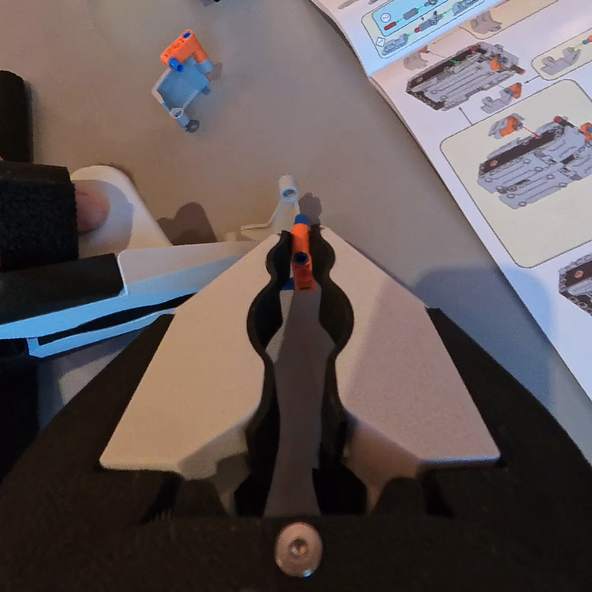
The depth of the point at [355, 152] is 19.1 cm.
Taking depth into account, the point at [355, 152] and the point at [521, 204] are 7.8 cm apart.
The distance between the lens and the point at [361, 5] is 19.7 cm.
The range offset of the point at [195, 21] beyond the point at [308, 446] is 11.5 cm.
